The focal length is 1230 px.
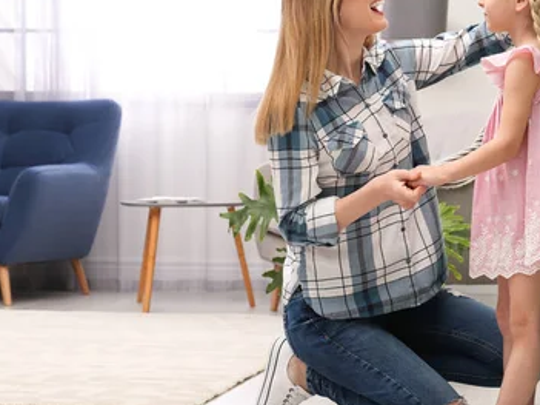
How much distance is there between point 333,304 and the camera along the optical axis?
221cm

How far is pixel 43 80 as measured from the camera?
5.86 m

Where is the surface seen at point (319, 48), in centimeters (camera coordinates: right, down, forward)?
(9, -28, 222)

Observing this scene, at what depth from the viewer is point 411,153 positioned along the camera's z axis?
2334 mm

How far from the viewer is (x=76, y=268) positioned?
5.63 metres

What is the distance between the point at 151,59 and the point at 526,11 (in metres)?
3.81

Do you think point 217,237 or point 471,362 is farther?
point 217,237

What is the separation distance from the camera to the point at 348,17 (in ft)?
7.36

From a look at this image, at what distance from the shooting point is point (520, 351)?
6.69ft

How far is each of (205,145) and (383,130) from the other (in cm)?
355

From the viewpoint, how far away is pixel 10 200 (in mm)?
5093

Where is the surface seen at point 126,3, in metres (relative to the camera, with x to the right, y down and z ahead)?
(-0.67, -0.93, 5.78)

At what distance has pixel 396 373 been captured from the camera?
2.17 metres

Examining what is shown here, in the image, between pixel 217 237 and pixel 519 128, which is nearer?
pixel 519 128

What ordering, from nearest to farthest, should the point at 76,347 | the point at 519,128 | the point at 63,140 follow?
the point at 519,128
the point at 76,347
the point at 63,140

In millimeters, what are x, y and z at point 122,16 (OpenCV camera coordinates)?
(-695, -877, 5788)

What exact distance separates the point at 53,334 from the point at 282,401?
6.01ft

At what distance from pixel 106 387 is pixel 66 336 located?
101cm

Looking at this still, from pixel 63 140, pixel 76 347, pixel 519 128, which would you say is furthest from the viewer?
pixel 63 140

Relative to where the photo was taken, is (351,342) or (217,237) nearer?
(351,342)

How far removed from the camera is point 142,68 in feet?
19.0

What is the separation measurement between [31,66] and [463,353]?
402 cm

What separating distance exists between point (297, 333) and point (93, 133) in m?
3.38
